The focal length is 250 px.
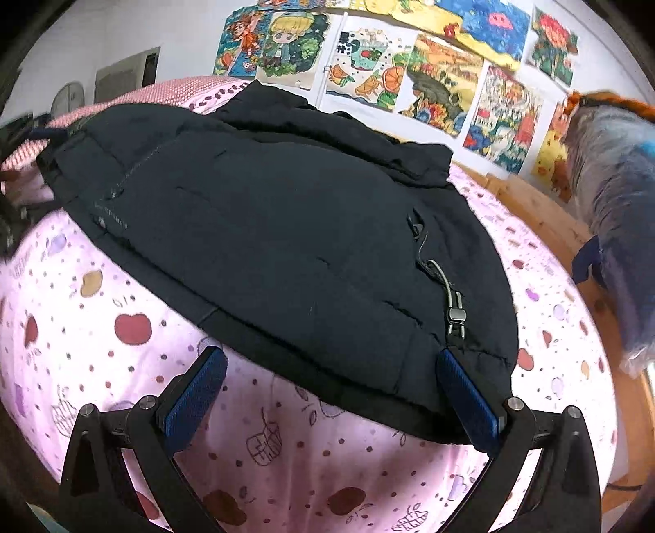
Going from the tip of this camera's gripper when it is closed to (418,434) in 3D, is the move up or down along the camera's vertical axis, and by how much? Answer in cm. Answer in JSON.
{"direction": "down", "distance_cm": 3.9}

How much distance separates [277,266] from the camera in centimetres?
12.3

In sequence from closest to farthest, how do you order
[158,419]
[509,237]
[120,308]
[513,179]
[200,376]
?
[158,419], [200,376], [120,308], [509,237], [513,179]

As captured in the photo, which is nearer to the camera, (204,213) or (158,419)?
(158,419)

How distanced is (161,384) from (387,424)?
0.107m

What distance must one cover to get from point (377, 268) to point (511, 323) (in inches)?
4.32

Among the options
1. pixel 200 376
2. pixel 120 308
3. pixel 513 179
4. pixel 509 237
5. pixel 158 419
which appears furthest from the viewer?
pixel 513 179

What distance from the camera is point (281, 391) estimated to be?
0.336 ft

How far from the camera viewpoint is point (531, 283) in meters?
0.225

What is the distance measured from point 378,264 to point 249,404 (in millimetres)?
100

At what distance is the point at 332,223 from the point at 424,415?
0.115 meters

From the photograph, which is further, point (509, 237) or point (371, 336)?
point (509, 237)

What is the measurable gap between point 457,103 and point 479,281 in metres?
0.858

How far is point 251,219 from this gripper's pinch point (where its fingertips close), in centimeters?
8.2

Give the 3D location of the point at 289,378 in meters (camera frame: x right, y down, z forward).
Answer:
(-0.018, 0.044, 0.104)

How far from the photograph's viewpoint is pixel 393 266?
0.481 ft

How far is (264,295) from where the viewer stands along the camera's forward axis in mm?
114

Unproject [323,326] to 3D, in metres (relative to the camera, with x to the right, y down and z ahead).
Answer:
(-0.003, 0.022, 0.112)

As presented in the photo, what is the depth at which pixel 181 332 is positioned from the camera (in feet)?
0.355

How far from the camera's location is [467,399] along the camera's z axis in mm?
78

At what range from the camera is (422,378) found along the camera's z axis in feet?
0.348

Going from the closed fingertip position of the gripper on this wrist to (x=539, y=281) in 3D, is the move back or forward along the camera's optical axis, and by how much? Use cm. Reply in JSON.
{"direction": "forward", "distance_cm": 10.0}

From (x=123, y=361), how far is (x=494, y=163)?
1.077 meters

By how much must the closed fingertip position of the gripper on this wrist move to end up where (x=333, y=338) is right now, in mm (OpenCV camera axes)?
(0, -10, -20)

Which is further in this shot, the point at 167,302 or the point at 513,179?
the point at 513,179

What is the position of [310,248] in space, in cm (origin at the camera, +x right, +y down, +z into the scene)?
(-1.0, -1.6, 13.4)

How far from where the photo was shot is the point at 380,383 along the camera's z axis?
0.102m
